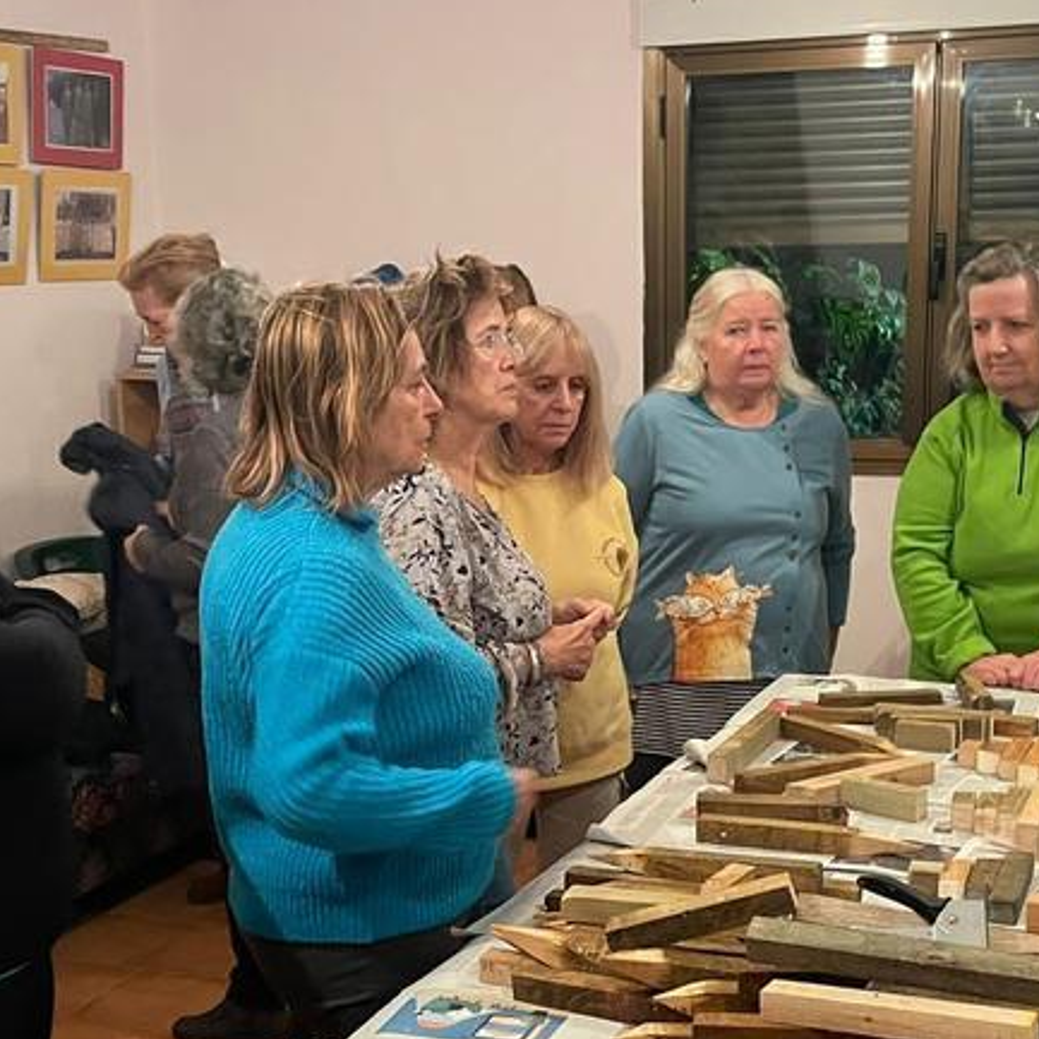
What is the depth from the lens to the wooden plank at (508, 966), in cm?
167.3
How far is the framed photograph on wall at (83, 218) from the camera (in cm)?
509.0
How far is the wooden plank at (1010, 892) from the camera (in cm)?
176.3
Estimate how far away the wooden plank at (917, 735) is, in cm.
242.0
